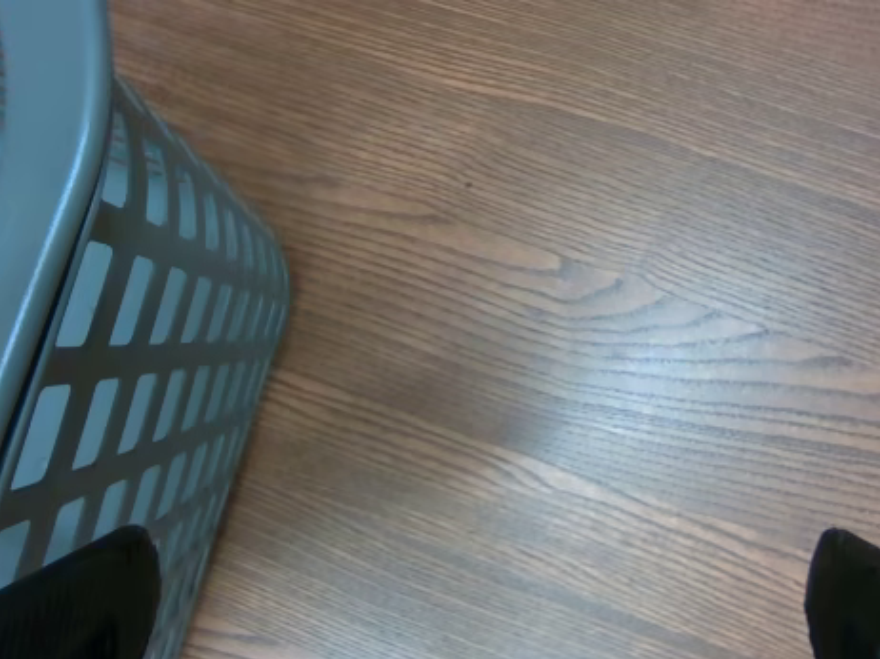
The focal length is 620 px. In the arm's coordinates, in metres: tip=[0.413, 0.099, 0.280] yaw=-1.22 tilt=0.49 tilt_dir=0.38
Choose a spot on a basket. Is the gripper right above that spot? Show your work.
Basket: pixel (12, 437)
Going straight down, the gripper lands at: (481, 417)
Offset right in the image: about -0.105 m
Offset up in the image: about 0.013 m (measured parallel to the ground, though from here the point appears below the landing spot)
Image right, in the arm's axes = (cos(yaw), sin(yaw)) = (cos(-1.22), sin(-1.22)) = (0.344, -0.939)
Image up, in the arm's axes = (-sin(yaw), cos(yaw)) = (0.939, 0.344)
Move = offset right * image right + offset up * image up = -0.105 * (0.344, -0.939) + 0.013 * (0.939, 0.344) = (-0.024, 0.103) m
New position = tip + move = (0.413, 0.099) + (-0.024, 0.103) = (0.389, 0.202) m
Distance to move = sqrt((-0.024)^2 + 0.103^2) = 0.106 m
Lined up (within 0.02 m)? 0.106 >= 0.02, so no
